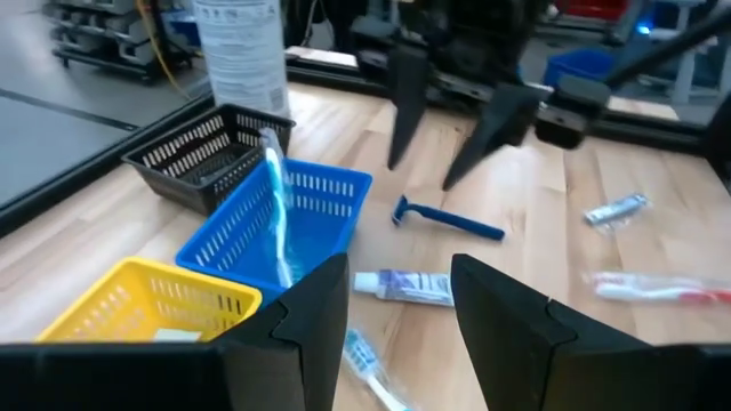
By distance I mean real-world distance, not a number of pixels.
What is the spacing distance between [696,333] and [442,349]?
21.4 centimetres

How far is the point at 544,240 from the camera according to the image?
1.249 ft

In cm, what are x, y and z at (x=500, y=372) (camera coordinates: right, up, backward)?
(2.7, -3.4, -7.6)

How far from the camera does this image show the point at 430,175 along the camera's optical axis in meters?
0.46

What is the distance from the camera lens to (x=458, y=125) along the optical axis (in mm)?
569

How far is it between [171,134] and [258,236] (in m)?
0.17

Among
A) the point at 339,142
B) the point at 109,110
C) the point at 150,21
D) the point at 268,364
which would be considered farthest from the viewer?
the point at 150,21

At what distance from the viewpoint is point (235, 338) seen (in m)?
0.06

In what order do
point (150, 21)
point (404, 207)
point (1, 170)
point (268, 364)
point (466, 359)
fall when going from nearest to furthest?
point (268, 364)
point (466, 359)
point (404, 207)
point (1, 170)
point (150, 21)

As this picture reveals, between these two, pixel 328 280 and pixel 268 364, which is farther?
pixel 328 280

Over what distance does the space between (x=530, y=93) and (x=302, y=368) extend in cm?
22.6

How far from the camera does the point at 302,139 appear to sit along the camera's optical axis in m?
0.52

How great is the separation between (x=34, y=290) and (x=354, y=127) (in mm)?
404

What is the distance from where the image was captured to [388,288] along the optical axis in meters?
0.31

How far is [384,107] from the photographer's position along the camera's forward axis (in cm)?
60.6

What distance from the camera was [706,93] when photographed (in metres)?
1.70

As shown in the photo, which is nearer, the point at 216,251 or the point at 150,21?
the point at 216,251

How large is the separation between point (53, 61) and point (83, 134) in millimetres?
1451

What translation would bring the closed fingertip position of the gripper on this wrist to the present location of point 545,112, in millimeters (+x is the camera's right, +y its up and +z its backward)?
(110, 84, -139)

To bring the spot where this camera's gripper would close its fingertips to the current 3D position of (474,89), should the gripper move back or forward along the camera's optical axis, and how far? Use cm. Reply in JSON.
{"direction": "forward", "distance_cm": 15.3}

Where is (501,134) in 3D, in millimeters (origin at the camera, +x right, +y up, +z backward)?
(92, 52, -255)

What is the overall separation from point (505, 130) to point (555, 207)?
214mm

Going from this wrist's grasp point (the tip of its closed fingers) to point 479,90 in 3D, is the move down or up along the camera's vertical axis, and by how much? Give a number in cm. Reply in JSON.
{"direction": "up", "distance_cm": 10.3}

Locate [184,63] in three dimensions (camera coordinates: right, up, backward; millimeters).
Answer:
(-1548, 1224, -3085)

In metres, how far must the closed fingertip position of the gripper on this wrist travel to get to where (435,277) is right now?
0.22

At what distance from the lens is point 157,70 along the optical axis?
2.83 meters
